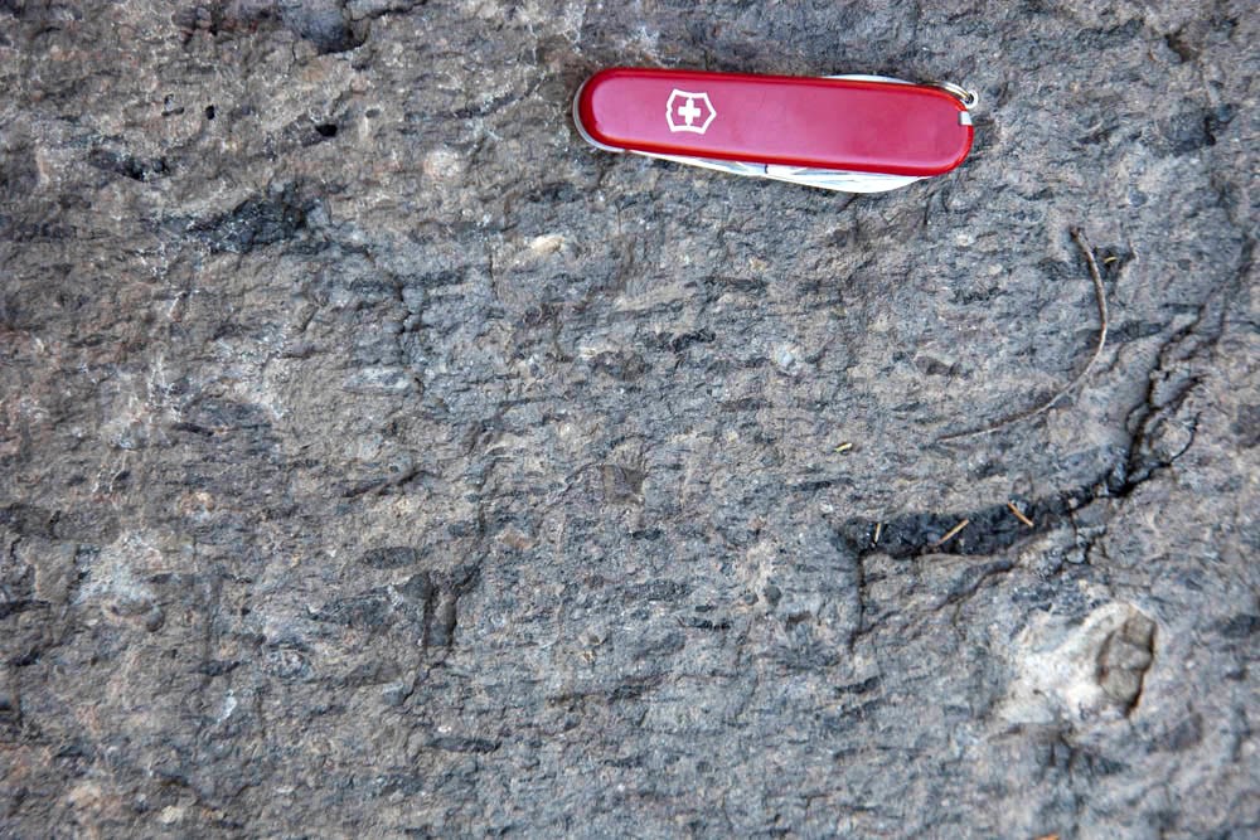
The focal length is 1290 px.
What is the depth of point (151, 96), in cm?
18.9
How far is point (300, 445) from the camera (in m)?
0.19
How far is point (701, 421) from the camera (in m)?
0.19
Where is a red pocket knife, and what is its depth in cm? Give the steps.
Position in the image: (781, 124)
Opposite edges: (573, 108), (970, 139)
Size in pixels = sqrt((970 - 573)**2 + (139 - 108)**2) = 398 px
Actual size ~ 5.8 cm
Depth = focal length * actual size / size in pixels = 1290 * 5.8 / 398 = 18.8 cm
